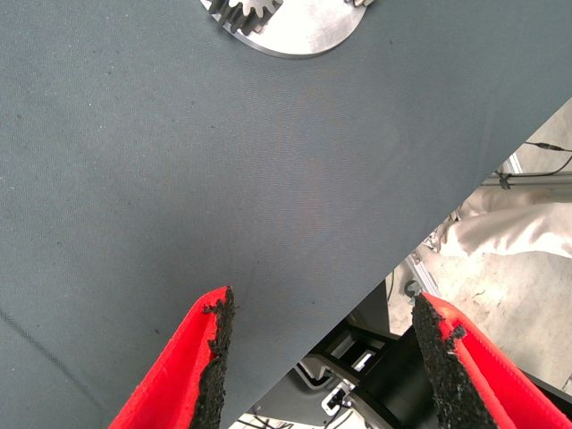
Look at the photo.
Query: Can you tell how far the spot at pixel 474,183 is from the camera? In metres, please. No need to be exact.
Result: 0.31 m
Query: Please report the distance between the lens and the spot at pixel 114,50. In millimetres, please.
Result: 191 mm
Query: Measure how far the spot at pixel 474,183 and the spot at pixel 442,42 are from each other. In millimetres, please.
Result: 125 mm
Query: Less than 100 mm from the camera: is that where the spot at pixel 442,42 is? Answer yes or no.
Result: no
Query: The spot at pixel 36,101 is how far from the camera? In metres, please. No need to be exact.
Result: 0.18 m
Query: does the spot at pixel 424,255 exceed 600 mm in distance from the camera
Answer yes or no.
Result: yes
